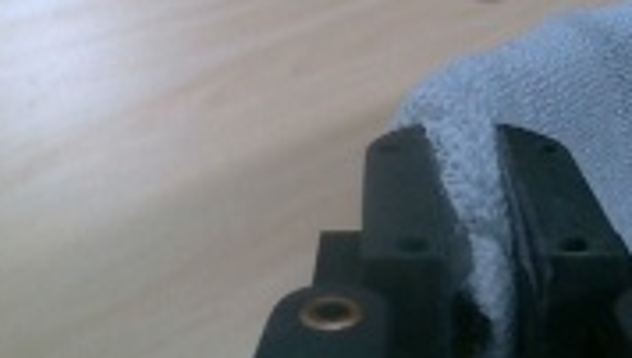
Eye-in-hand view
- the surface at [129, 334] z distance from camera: 26.5 centimeters
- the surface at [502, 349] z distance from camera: 8.7 centimeters
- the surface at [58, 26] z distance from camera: 37.2 centimeters
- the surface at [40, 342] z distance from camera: 25.9 centimeters
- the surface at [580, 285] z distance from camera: 7.7 centimeters
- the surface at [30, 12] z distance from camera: 37.6 centimeters
